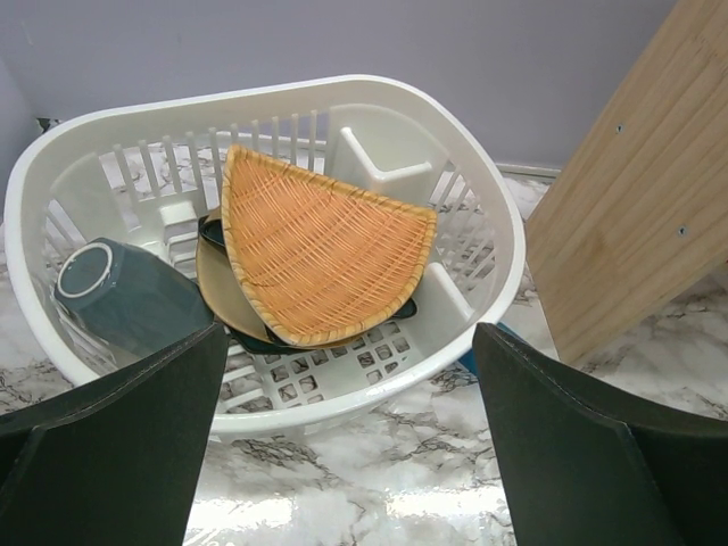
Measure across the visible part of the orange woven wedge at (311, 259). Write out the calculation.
Real size ≈ 18.2 cm
Endpoints: (224, 231), (411, 293)
Size in pixels = √((411 − 224)² + (293 − 231)²) = 197 px
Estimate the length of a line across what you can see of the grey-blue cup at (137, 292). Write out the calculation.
Real size ≈ 7.3 cm
Endpoints: (107, 339), (160, 260)
Size in pixels = √((160 − 107)² + (339 − 260)²) = 95 px
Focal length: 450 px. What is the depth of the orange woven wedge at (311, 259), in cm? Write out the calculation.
Distance = focal length × real size / size in pixels = 450 × 18.2 / 197 = 41.6 cm
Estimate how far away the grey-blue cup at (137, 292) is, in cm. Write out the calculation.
Distance = focal length × real size / size in pixels = 450 × 7.3 / 95 = 34.6 cm
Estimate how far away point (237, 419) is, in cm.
26.5
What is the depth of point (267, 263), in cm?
42.4
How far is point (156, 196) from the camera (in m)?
0.465
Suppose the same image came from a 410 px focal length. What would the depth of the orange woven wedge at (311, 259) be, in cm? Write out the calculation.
Distance = focal length × real size / size in pixels = 410 × 18.2 / 197 = 37.9 cm
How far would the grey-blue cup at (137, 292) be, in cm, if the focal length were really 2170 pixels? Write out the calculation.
Distance = focal length × real size / size in pixels = 2170 × 7.3 / 95 = 166.7 cm
